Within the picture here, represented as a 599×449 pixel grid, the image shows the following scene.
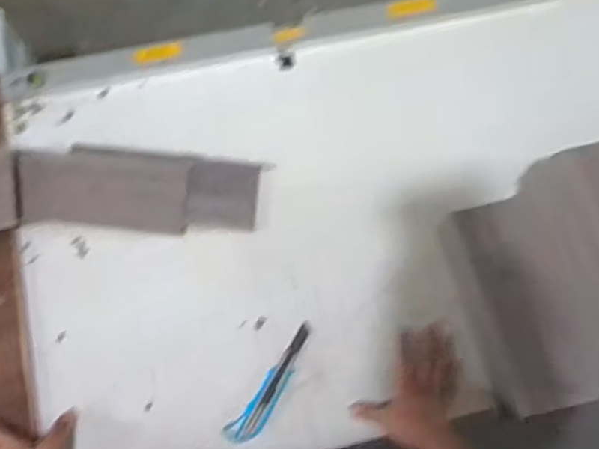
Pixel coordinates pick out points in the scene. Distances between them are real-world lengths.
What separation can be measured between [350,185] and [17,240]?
1.753 feet

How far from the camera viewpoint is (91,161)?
89.7 centimetres

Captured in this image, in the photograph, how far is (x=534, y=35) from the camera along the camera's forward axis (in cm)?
102.7

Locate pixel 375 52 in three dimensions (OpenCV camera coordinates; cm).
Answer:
(13.2, -29.9, 101.4)

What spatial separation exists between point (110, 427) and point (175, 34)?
152.8 cm

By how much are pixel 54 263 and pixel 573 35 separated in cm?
95.5

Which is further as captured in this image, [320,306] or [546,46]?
[546,46]

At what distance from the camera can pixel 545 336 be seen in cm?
80.1

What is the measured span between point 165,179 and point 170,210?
0.050 m

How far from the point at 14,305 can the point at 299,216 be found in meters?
0.459

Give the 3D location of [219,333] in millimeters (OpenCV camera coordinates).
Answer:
(-119, 163, 860)

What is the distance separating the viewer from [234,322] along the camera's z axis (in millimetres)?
868

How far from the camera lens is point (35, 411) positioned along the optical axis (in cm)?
81.4

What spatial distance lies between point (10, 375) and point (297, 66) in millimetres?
677

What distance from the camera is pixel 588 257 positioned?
750 millimetres

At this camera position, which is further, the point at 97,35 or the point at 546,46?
the point at 97,35

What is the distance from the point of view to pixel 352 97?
103.5 centimetres

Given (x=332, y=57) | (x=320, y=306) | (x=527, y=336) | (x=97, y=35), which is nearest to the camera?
(x=527, y=336)

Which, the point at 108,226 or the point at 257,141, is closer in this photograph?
the point at 108,226

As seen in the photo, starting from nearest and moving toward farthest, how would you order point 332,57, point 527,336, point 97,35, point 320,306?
point 527,336
point 320,306
point 332,57
point 97,35

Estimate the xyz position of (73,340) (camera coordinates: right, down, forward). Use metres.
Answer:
(-0.335, 0.172, 0.850)

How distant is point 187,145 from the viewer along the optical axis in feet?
3.328

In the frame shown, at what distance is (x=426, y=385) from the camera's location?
81.4 cm
